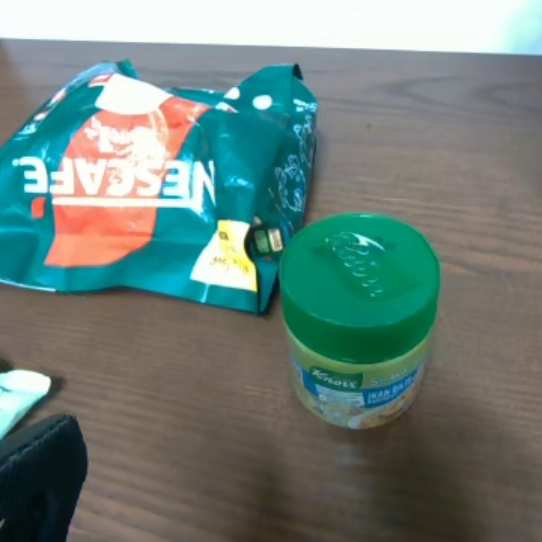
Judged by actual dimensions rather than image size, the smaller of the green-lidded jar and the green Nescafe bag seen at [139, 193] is the green-lidded jar.
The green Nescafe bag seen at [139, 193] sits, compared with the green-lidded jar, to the left in the photo.
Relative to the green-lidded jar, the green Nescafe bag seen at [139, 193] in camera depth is farther.
